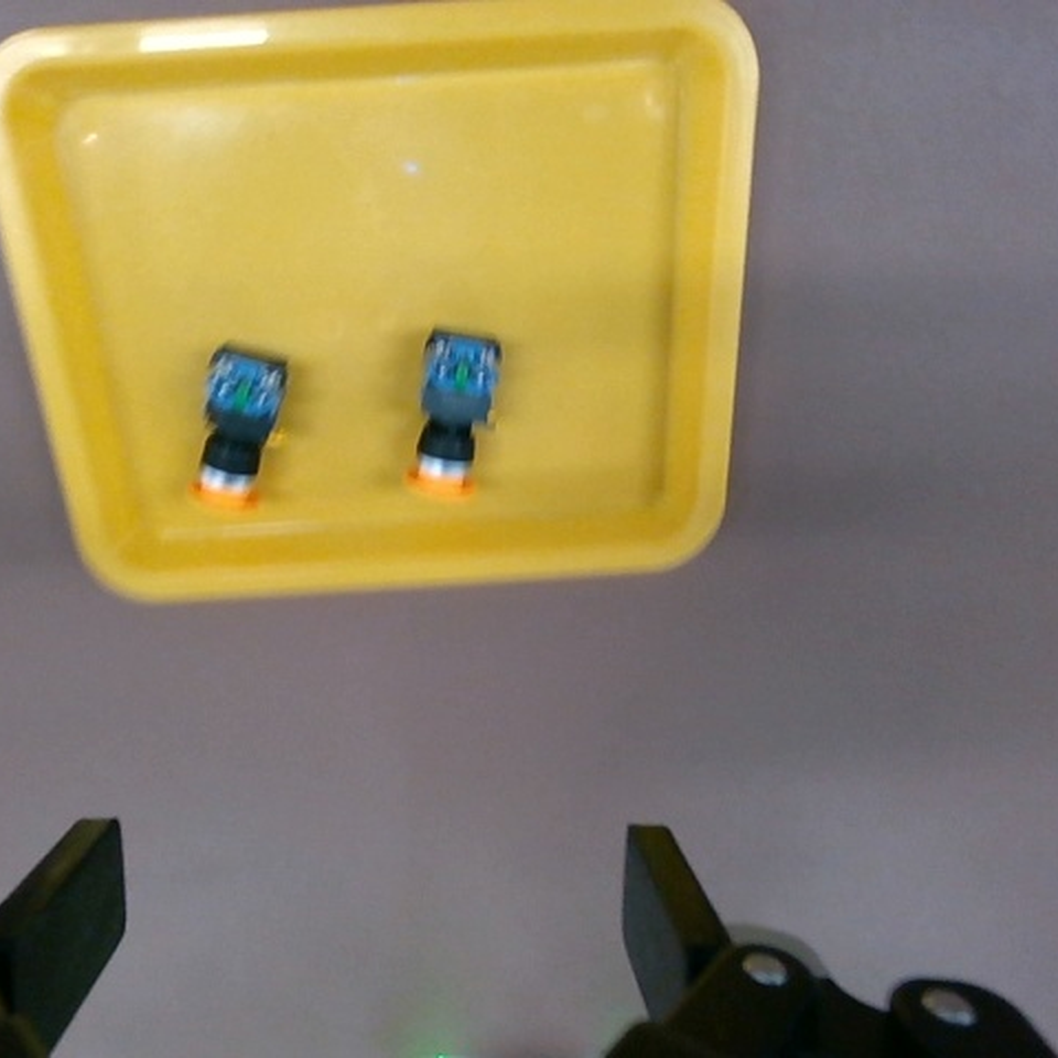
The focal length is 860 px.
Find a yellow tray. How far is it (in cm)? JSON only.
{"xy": [389, 199], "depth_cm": 40.6}
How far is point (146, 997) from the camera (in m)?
0.613
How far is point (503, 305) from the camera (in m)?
0.427
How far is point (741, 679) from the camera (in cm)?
51.4
